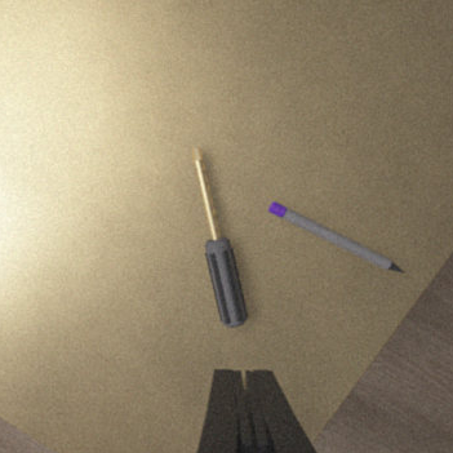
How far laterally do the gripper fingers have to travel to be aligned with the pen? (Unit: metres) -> 0.103 metres right.
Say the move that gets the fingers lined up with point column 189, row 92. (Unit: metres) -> 0.021 metres left, 0.090 metres up.
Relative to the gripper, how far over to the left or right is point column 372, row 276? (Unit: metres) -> 0.141 metres right.
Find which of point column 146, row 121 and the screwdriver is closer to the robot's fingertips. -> The screwdriver.
